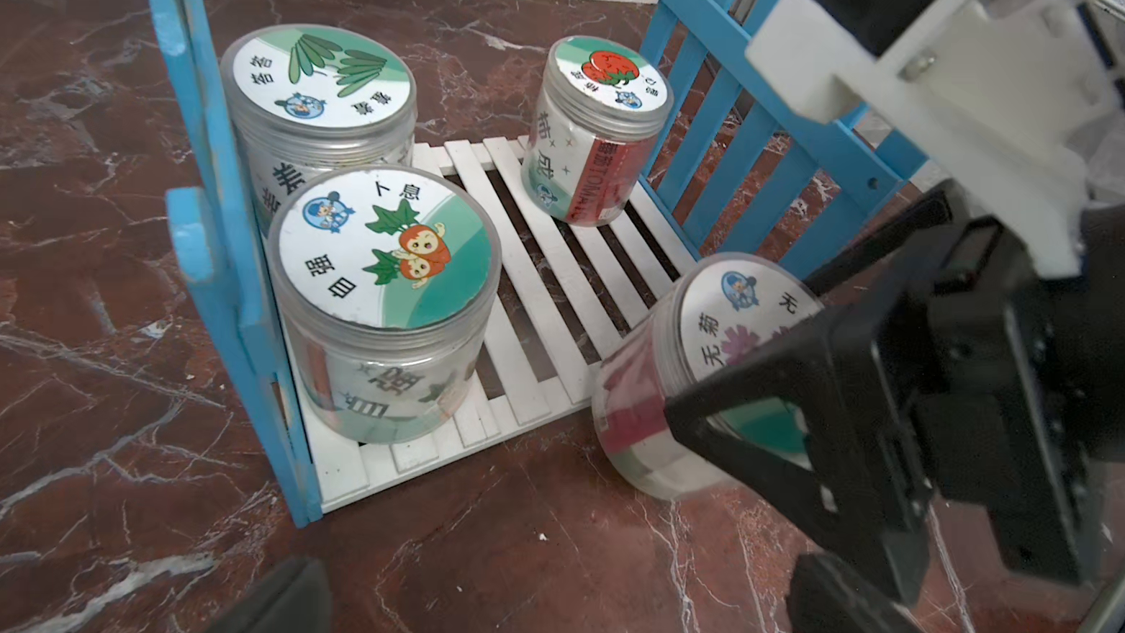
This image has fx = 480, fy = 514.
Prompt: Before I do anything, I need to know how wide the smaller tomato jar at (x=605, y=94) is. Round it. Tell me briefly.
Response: Looks like 8 cm.

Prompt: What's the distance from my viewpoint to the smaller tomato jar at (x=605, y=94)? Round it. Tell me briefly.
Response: Around 29 cm.

